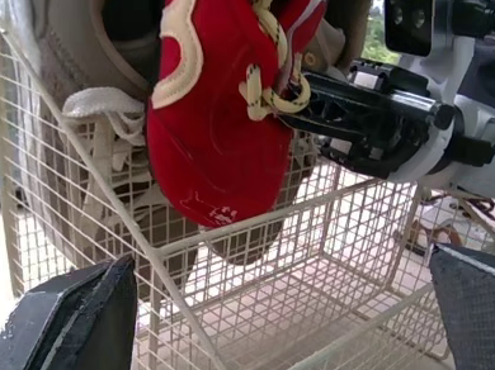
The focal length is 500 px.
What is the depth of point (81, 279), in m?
0.082
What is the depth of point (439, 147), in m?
0.263
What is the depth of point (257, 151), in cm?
22.5
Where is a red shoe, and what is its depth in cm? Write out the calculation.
Pixel: (218, 160)
Opposite edges: (161, 66), (287, 83)
Size in the image = √((287 − 161)² + (83 − 66)²) = 127 px
True size ≈ 5.2 cm
Distance = focal length × true size / size in the image = 500 × 5.2 / 127 = 20.5 cm
